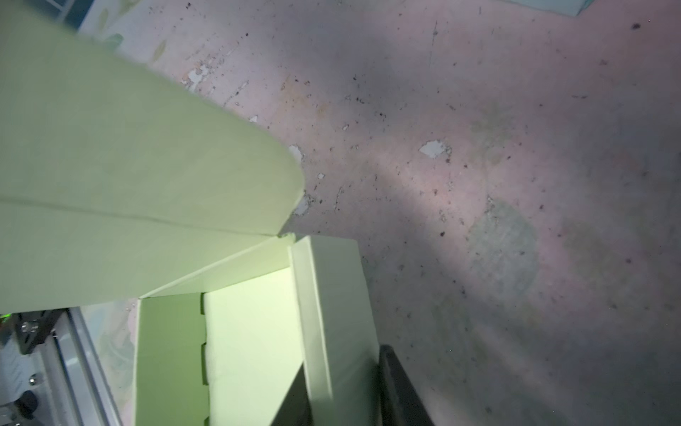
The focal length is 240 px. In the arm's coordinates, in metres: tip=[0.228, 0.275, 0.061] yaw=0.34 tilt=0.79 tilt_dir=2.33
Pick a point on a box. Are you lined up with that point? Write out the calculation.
Box: at (152, 192)
Spot straight below the gripper: (375, 336)
Gap right in the picture: about -0.016 m
Gap up in the picture: about 0.045 m
Picture right, in the arm's axes = (cos(yaw), sin(yaw)) = (cos(0.34), sin(0.34)) = (0.943, 0.333)
Picture up, in the arm's axes = (-sin(yaw), cos(yaw)) = (-0.333, 0.943)
Move = gap right * picture right + gap up * picture up = -0.016 * (0.943, 0.333) + 0.045 * (-0.333, 0.943) = (-0.030, 0.037) m
New position = tip + move = (0.228, 0.275) + (-0.030, 0.037) = (0.198, 0.312) m
Distance to move = sqrt((-0.030)^2 + 0.037^2) = 0.048 m
Lined up (within 0.02 m)? 0.048 >= 0.02, so no
